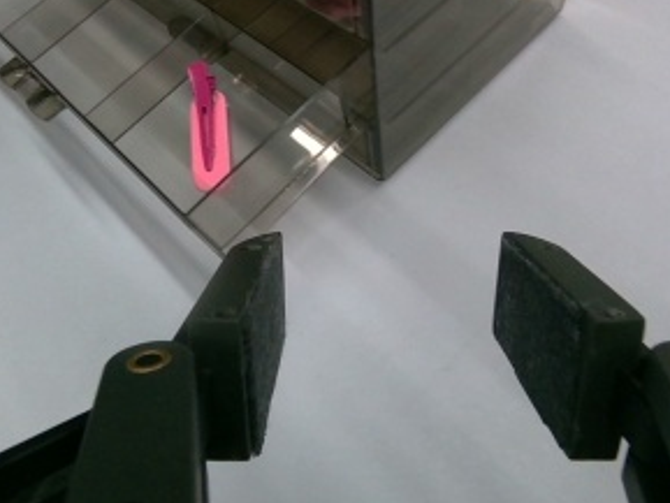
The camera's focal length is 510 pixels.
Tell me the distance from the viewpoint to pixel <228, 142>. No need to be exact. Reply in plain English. From the viewpoint of this photo, pixel <228, 142> is 19 cm away.
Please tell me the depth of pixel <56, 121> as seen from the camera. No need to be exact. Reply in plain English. Seen from the camera, pixel <56, 121> lies at a depth of 26 cm.
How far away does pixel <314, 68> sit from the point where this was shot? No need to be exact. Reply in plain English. The camera is separated from pixel <314, 68> by 24 cm.
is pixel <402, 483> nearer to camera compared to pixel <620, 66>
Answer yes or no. Yes
